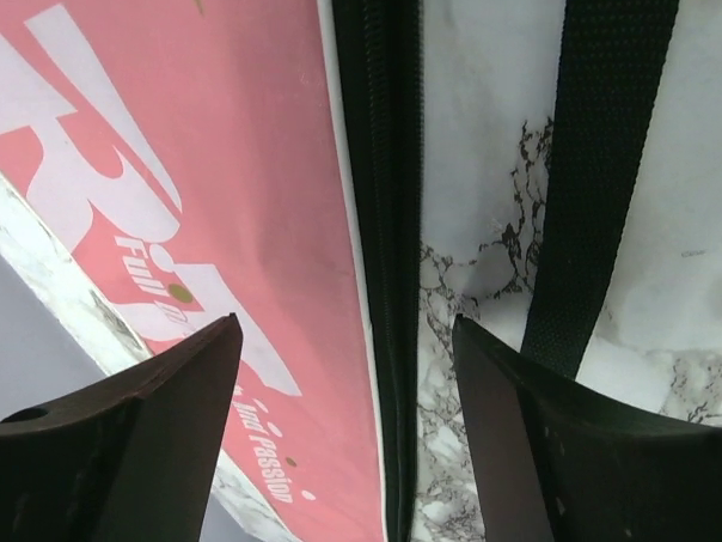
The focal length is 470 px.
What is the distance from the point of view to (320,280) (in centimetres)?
15.8

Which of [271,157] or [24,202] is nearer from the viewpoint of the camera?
[271,157]

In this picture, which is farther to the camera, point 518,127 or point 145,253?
point 145,253

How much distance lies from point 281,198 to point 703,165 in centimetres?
10.5

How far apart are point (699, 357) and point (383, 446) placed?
13.8cm

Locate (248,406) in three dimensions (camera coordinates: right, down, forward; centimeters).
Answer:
(-6.3, 7.5, 26.0)

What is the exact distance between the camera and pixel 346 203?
13.1 centimetres

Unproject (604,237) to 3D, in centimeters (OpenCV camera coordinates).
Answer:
(6.1, -0.8, 11.6)

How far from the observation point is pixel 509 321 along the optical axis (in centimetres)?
14.9

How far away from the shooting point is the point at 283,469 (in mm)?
306

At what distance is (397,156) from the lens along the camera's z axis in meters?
0.123

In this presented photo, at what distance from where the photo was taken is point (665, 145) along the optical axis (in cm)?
9.6

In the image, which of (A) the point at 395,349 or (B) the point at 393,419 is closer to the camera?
(A) the point at 395,349

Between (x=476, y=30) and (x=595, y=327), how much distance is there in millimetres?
89

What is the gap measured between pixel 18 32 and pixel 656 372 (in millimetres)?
222

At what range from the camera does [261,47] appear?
10.8 centimetres

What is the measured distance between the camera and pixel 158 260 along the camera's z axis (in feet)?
0.647

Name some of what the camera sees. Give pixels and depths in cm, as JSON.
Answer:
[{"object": "black strap", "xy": [591, 158], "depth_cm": 10.4}, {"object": "pink racket bag", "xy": [160, 158], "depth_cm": 15.2}]
